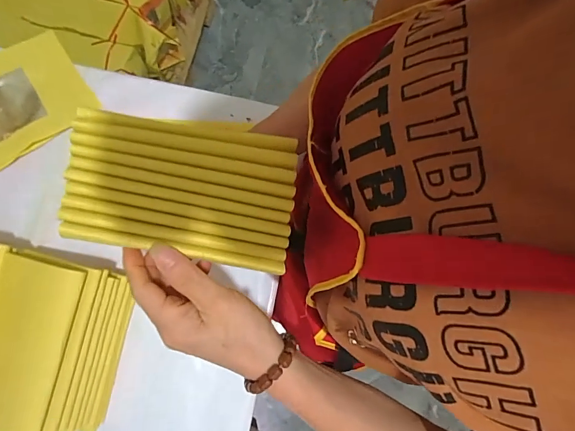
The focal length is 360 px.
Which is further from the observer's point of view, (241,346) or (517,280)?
(241,346)

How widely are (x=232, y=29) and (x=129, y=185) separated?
1.576 m

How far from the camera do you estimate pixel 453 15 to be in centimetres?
19.0

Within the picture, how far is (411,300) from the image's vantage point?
192 millimetres

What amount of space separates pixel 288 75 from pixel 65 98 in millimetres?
1164

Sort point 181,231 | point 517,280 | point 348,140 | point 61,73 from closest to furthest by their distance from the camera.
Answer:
point 517,280, point 348,140, point 181,231, point 61,73

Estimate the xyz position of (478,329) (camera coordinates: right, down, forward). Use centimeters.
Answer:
(8.5, 5.1, 17.3)

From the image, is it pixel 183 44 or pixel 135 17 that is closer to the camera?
pixel 135 17

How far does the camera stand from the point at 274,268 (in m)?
0.275

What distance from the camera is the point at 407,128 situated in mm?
194

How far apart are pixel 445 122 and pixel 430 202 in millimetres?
39

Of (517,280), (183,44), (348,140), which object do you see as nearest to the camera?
(517,280)

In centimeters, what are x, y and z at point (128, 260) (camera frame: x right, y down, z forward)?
(-11.6, 3.3, 25.2)

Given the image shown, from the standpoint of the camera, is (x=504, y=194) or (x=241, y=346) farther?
(x=241, y=346)

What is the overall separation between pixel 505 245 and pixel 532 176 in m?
0.030

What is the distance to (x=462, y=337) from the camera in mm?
177

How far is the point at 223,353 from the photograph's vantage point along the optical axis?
0.763 feet

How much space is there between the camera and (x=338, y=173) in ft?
0.809

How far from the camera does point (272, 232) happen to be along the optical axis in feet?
0.905

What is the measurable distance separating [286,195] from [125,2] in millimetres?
1081

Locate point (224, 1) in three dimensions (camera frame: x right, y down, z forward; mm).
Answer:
(-287, -965, 1619)

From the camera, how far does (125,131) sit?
0.240 metres

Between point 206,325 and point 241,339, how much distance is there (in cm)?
2.4
